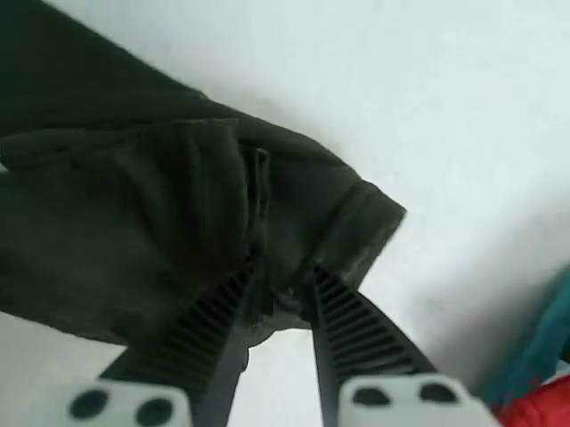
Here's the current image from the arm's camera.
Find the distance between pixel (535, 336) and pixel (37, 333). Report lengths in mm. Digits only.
223
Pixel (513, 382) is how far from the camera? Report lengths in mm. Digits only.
183
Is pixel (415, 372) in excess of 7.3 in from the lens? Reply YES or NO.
NO
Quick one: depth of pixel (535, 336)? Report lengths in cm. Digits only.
18.3
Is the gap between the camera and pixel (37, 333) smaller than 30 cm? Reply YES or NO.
YES
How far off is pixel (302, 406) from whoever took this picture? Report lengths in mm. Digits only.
192
